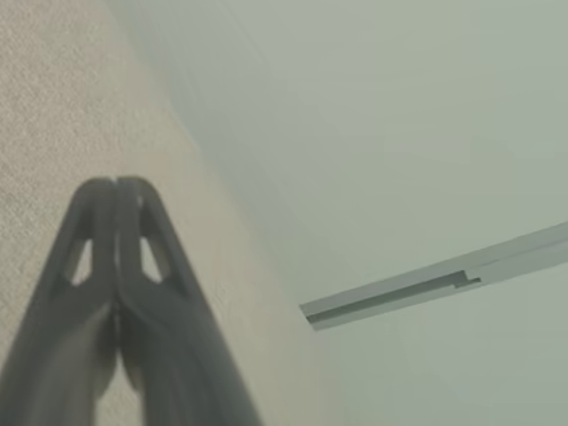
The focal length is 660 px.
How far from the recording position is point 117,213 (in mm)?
93

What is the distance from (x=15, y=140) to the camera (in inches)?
9.49

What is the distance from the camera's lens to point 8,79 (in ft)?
0.821

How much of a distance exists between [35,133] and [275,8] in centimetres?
49.0

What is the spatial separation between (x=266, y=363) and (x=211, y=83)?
1.405ft

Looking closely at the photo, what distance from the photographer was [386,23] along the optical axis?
0.718 meters

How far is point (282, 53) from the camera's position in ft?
2.426

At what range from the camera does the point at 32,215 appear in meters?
0.238

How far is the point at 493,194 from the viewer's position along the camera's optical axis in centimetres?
87.1

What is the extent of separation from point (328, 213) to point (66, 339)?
2.683ft

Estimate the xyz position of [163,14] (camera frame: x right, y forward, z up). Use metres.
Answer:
(-0.129, 0.705, 0.217)

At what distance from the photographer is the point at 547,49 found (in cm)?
74.3

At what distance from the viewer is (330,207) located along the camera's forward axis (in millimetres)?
883

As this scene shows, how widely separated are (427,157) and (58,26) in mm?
590

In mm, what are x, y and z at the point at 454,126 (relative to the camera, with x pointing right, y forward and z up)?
(187, 804, 99)

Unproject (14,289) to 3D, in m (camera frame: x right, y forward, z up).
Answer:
(-0.090, 0.217, -0.028)
